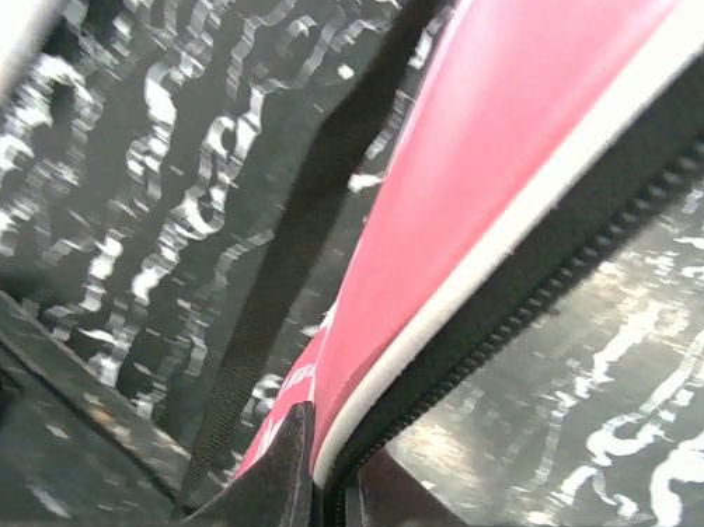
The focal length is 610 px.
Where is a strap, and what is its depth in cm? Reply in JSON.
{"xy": [351, 126], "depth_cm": 36.2}
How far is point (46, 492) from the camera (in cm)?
43.9
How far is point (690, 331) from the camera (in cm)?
33.2
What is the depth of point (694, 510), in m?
0.34
